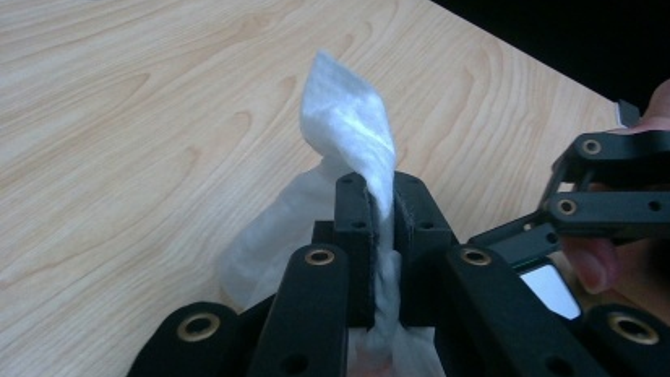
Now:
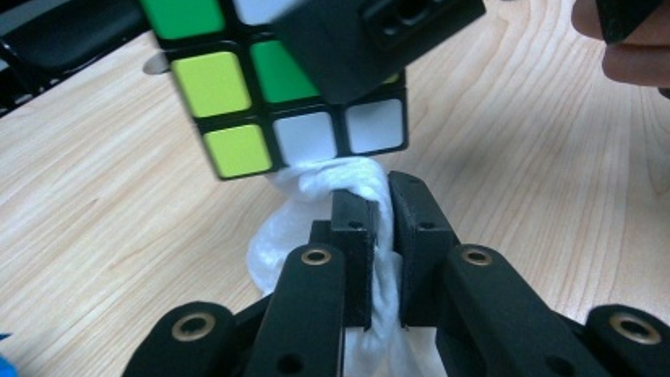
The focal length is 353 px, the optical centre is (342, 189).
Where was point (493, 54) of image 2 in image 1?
[463, 108]
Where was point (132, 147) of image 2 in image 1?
[33, 99]
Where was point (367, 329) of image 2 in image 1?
moved
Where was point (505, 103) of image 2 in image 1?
[472, 163]
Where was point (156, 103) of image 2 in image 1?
[72, 42]
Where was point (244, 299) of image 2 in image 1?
hidden
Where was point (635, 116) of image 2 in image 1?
hidden
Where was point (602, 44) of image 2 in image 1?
[541, 127]
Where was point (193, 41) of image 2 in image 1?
moved
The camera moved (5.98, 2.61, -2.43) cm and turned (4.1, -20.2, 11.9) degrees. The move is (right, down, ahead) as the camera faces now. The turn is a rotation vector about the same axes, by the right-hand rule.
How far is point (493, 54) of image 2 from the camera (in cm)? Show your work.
In image 1: (463, 108)
Lens distortion: small
Corrected for the turn = (463, 108) rotated by (-4.1, 20.2, -11.9) degrees = (601, 79)
Parallax in x = 601 - 493 = 108 px
Pixels from centre = 601 - 342 = 259 px
Depth = (focal length * move right - pixels from centre * move ahead) / parallax = (353 * 5.98 - 259 * (-2.43)) / 108 = (2110.94 - (-629.37)) / 108 = 2740.31 / 108 = 25.4 cm
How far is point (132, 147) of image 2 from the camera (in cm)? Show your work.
In image 1: (33, 99)
Lens distortion: small
Corrected for the turn = (33, 99) rotated by (-4.1, 20.2, -11.9) degrees = (201, 181)
Parallax in x = 201 - 132 = 69 px
Pixels from centre = 201 - 342 = -141 px
Depth = (focal length * move right - pixels from centre * move ahead) / parallax = (353 * 5.98 - (-141) * (-2.43)) / 69 = (2110.94 - 342.63) / 69 = 1768.31 / 69 = 25.6 cm
